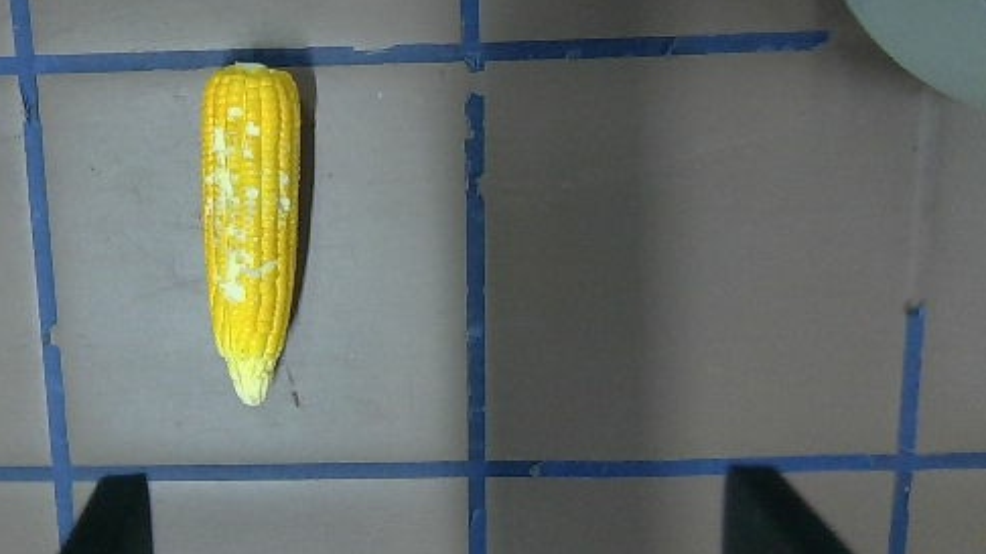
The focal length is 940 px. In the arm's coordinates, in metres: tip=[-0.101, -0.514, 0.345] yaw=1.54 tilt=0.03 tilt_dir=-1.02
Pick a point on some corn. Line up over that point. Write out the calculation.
Corn: at (250, 100)
Where the gripper would land: (403, 176)
Gap right in the picture ≈ -0.074 m
Gap up in the picture ≈ 0.047 m
Picture right, in the arm's axes = (cos(yaw), sin(yaw)) = (cos(1.54), sin(1.54)) = (0.031, 1.000)
Picture up, in the arm's axes = (-sin(yaw), cos(yaw)) = (-1.000, 0.031)
Move = gap right × picture right + gap up × picture up = -0.074 × (0.031, 1.000) + 0.047 × (-1.000, 0.031) = (-0.049, -0.073) m
Target = tip + move = (-0.101, -0.514) + (-0.049, -0.073) = (-0.150, -0.587) m
Distance to move = √((-0.049)² + (-0.073)²) = 0.088 m
Lined up before moving (within 0.02 m)? 0.088 ≥ 0.02, so no
